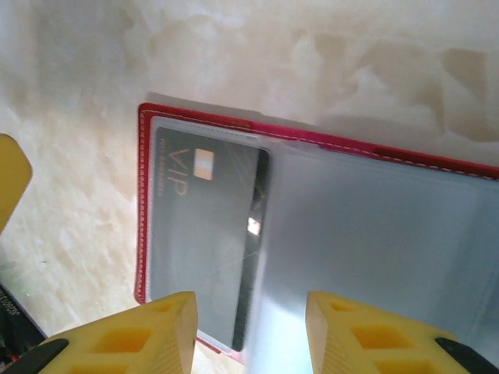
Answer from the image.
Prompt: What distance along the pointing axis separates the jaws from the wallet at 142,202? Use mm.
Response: That'd be 66 millimeters.

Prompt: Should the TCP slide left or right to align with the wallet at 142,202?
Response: Pretty sure it's left.

